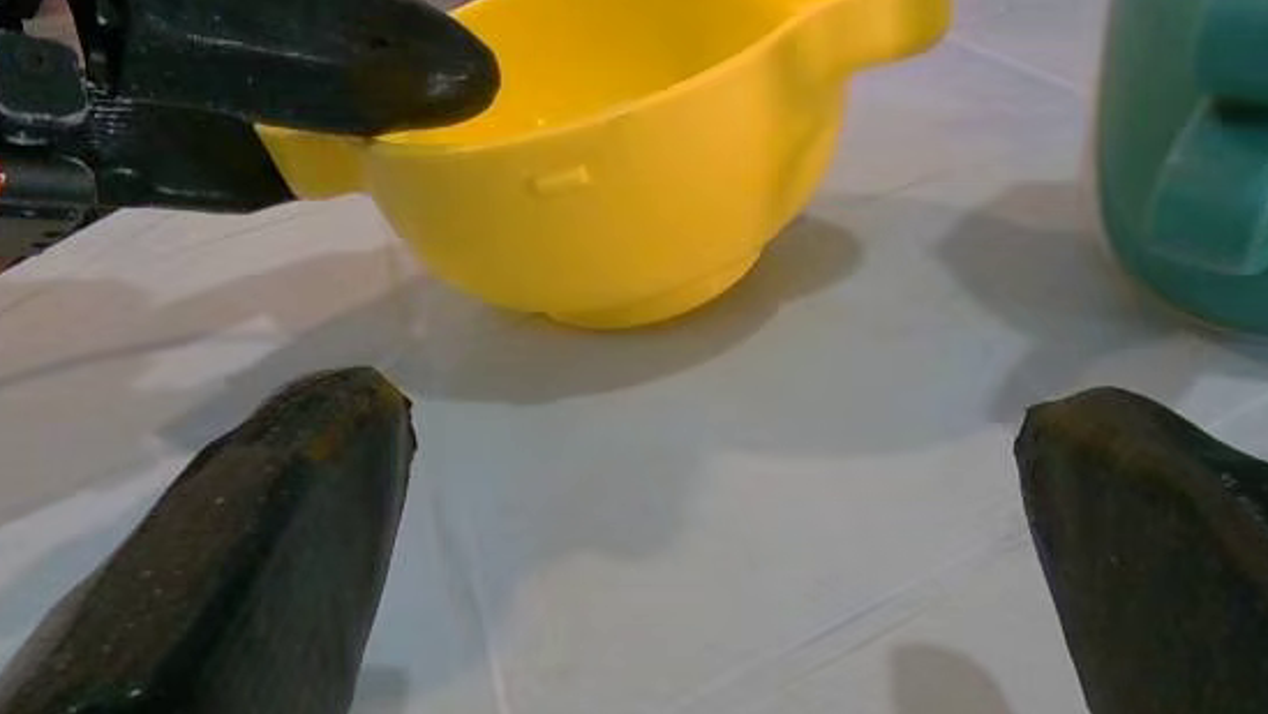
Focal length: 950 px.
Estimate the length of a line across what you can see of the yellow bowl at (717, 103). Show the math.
True size ~ 10.9 cm
Opposite edges: (394, 225), (948, 17)
Size in pixels = sqrt((948 - 394)**2 + (225 - 17)**2) = 592 px
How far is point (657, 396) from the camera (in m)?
0.20
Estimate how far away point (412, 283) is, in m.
0.25
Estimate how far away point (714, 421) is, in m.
0.19
